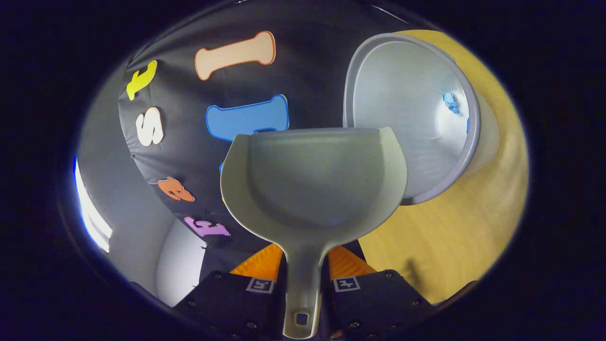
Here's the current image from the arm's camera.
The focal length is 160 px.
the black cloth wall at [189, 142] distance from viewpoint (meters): 0.584
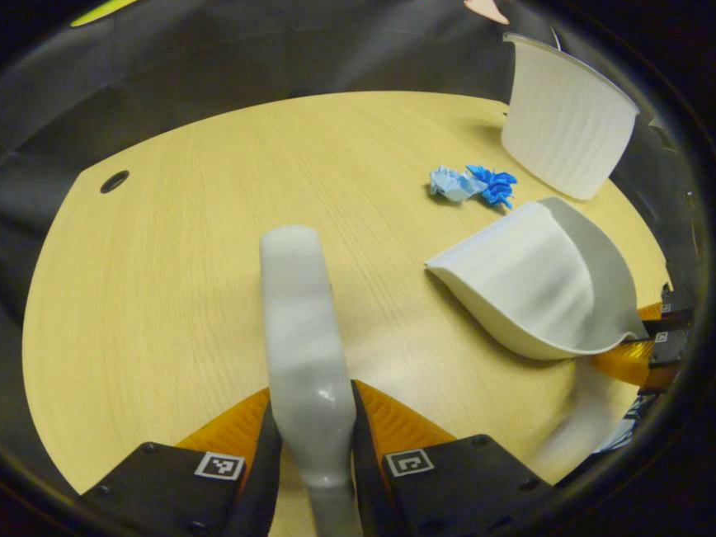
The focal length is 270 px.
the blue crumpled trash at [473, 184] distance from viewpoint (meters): 0.241
